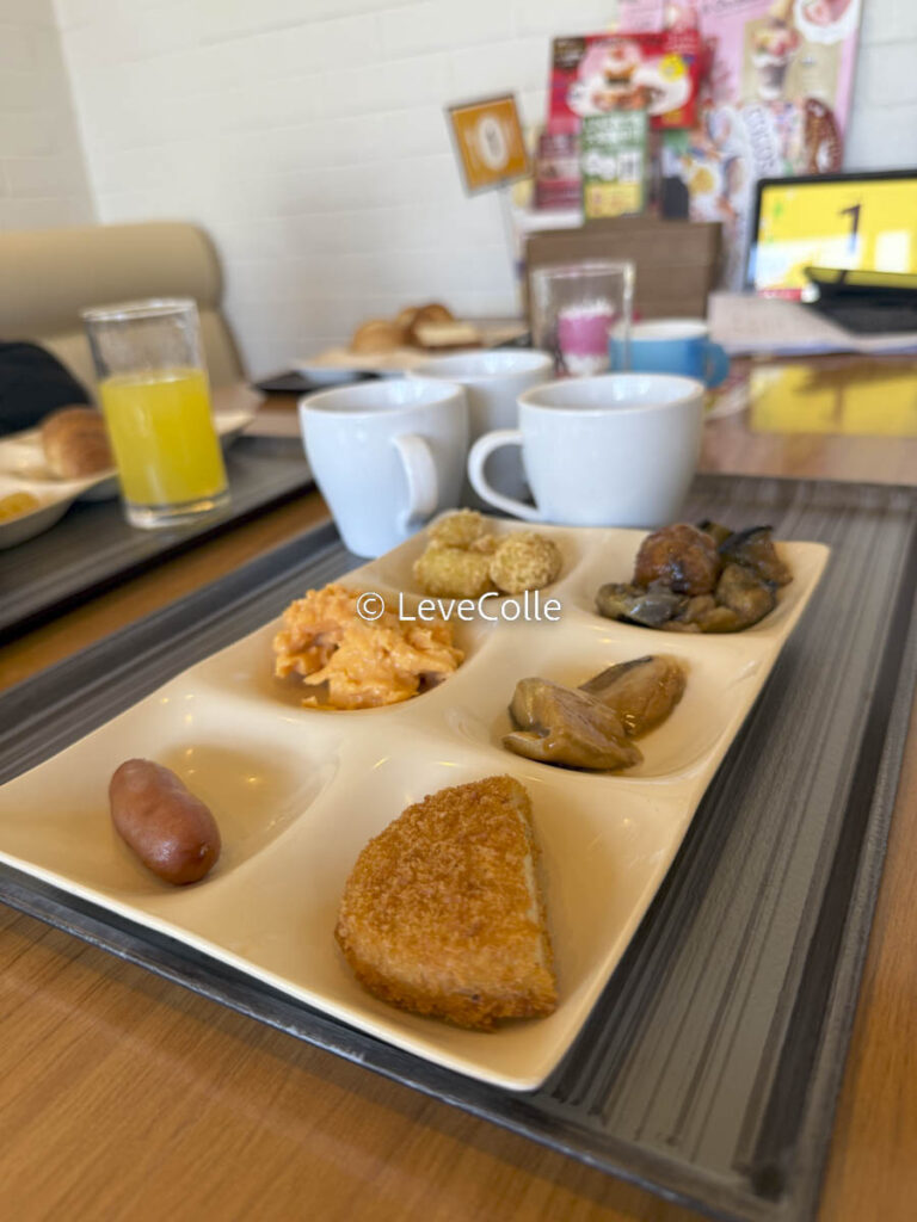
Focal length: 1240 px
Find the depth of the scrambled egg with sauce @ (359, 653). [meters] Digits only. 0.436
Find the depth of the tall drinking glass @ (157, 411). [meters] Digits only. 0.631
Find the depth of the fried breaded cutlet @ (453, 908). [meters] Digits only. 0.324
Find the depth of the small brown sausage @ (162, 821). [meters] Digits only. 0.359
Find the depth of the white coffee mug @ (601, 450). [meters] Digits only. 0.520
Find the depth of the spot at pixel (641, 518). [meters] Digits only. 0.543
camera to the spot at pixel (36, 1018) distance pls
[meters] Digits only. 0.336
